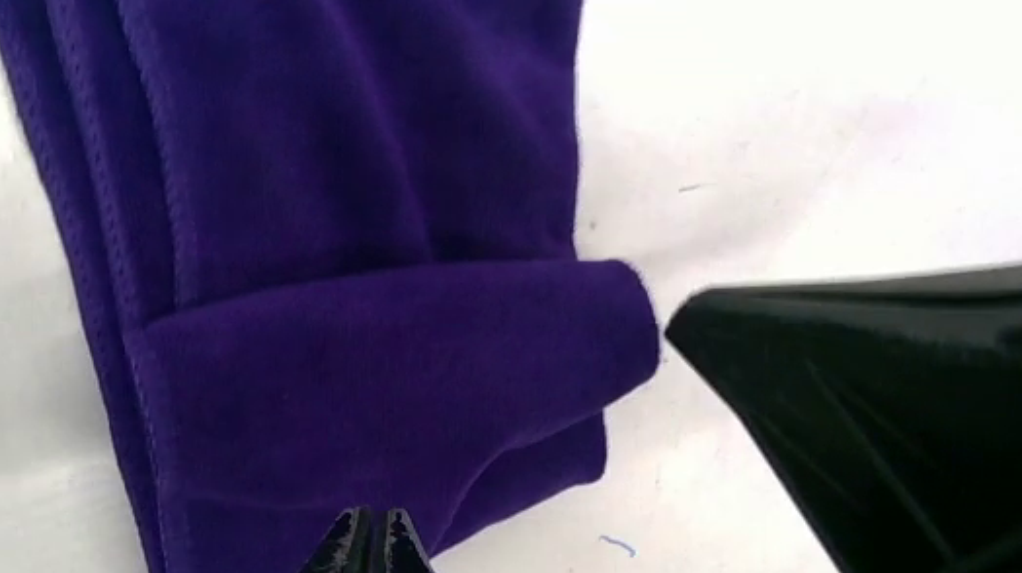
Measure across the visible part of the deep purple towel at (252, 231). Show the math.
True span ≈ 14.8 cm
Edge pixels: (77, 282), (573, 139)
Span in the image = √((573 - 77)² + (282 - 139)²) = 516 px
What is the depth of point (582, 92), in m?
0.251
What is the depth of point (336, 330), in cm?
18.9
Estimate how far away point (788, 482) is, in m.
0.173
